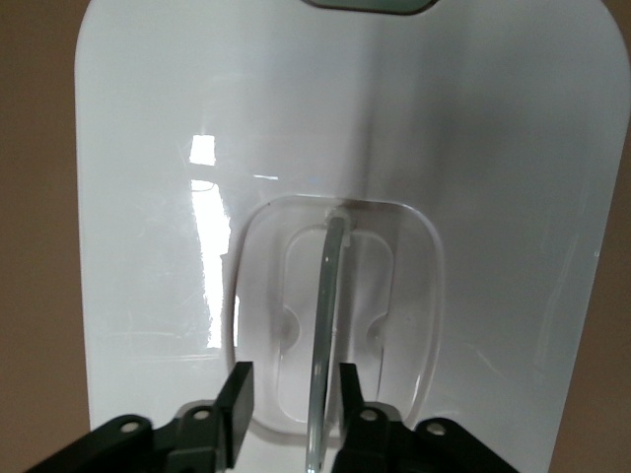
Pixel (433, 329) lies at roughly 18cm from the camera.
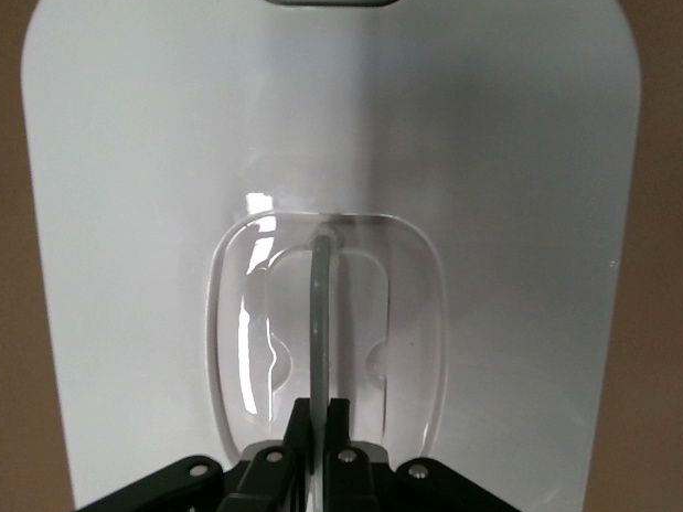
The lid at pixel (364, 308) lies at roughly 22cm from the camera.
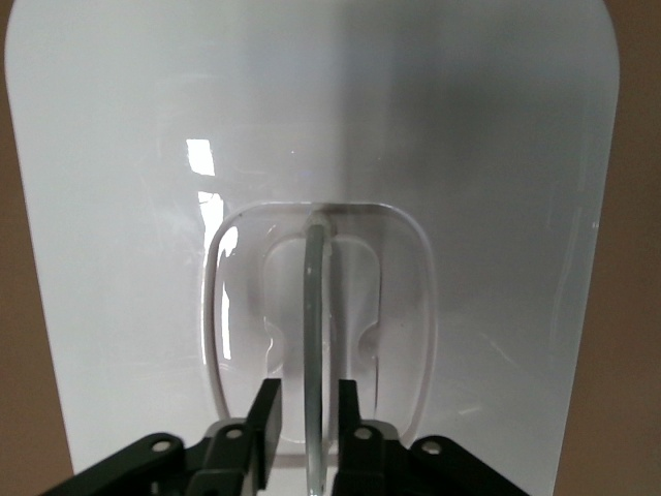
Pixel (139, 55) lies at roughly 18cm from the camera.
